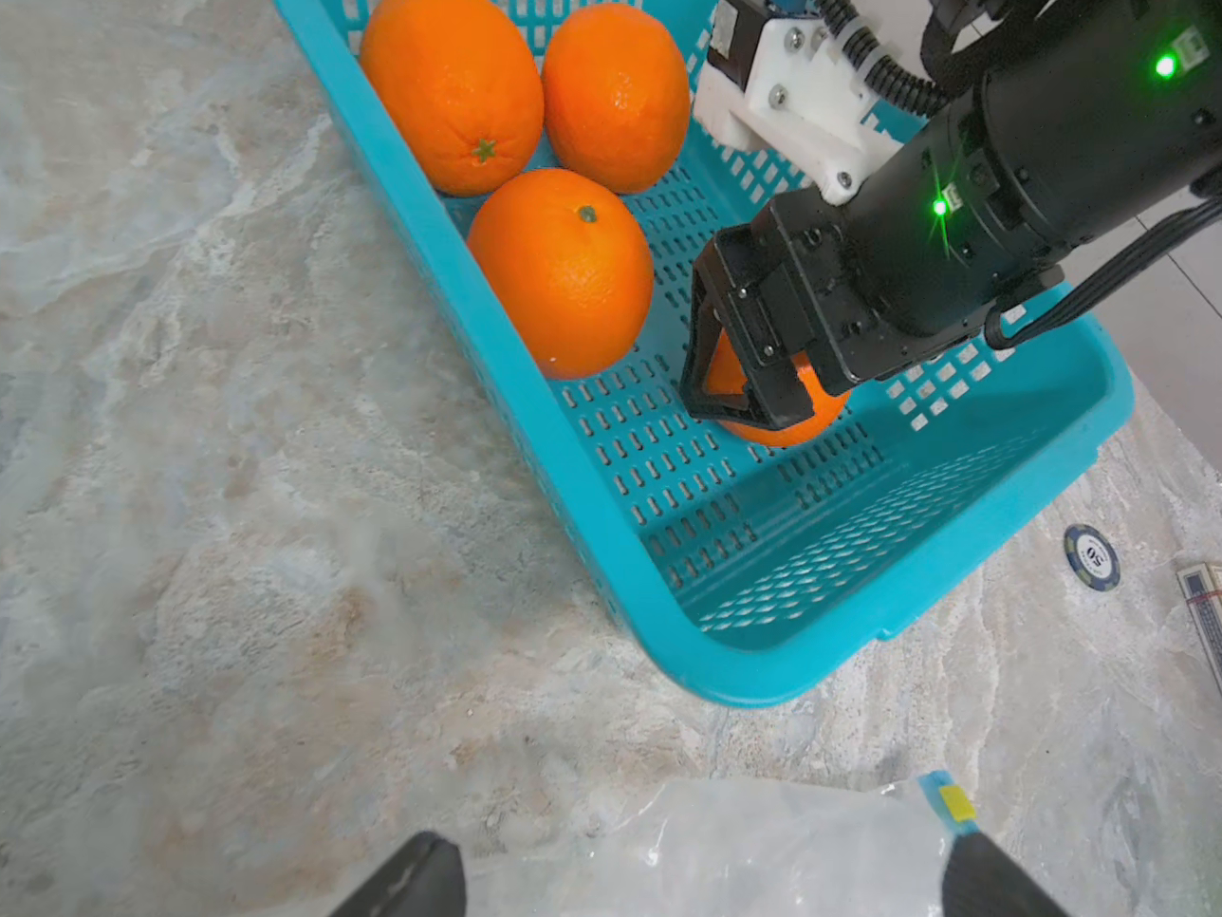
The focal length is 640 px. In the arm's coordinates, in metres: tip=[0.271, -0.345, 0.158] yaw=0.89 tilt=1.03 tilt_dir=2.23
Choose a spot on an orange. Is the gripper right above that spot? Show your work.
Orange: pixel (555, 241)
Going straight down, the gripper lands at: (546, 871)
Error right in the picture ≈ -0.031 m
Error up in the picture ≈ 0.197 m
Picture right, in the arm's axes = (cos(yaw), sin(yaw)) = (cos(0.89), sin(0.89)) = (0.629, 0.777)
Picture up, in the arm's axes = (-sin(yaw), cos(yaw)) = (-0.777, 0.629)
Move = error right · picture right + error up · picture up = -0.031 · (0.629, 0.777) + 0.197 · (-0.777, 0.629) = (-0.173, 0.100) m
Target = tip + move = (0.271, -0.345) + (-0.173, 0.100) = (0.098, -0.245) m
Length of the move = √((-0.173)² + 0.100²) = 0.200 m
Lined up (within 0.02 m)? 0.200 ≥ 0.02, so no
